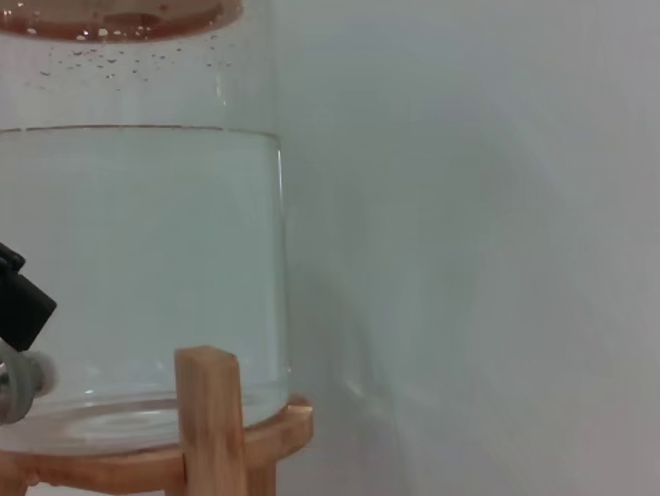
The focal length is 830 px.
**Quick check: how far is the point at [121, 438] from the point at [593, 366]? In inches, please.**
9.1 in.

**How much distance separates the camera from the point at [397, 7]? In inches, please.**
17.7 in.

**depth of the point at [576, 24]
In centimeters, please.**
40.2 cm.

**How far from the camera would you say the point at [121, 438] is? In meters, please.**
0.325 m.

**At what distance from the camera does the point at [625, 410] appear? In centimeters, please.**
40.9 cm.

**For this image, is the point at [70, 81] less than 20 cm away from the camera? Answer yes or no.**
No.

